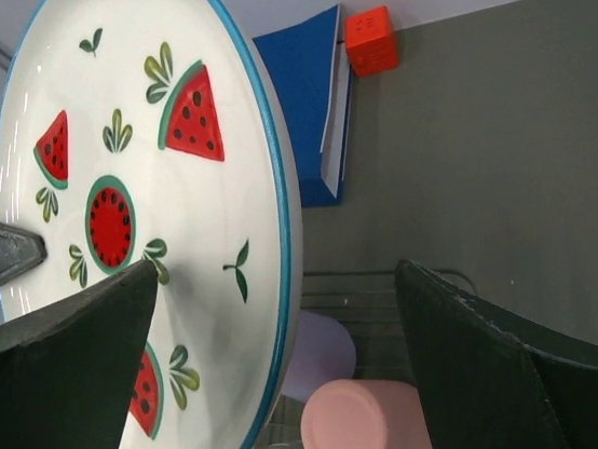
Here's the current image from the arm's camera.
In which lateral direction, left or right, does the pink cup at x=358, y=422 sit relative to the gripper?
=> right
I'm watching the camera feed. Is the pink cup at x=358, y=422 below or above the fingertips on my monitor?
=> below
